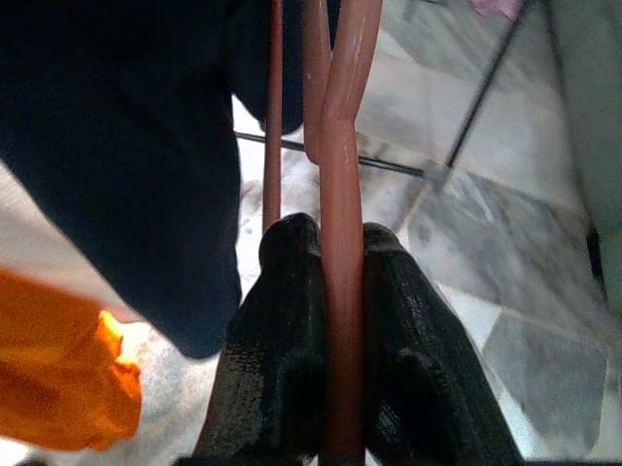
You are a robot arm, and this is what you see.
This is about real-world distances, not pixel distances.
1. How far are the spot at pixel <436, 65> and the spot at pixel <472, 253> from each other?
They're about 563 mm apart.
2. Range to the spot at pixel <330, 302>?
About 70 mm.
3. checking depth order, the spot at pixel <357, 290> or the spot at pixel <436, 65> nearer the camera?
That's the spot at pixel <357, 290>.
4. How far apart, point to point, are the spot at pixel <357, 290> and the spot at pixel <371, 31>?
They're about 54 mm apart.
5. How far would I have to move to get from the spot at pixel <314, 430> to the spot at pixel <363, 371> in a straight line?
Estimated: 12 mm.
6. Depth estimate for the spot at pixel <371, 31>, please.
Maybe 82 mm.
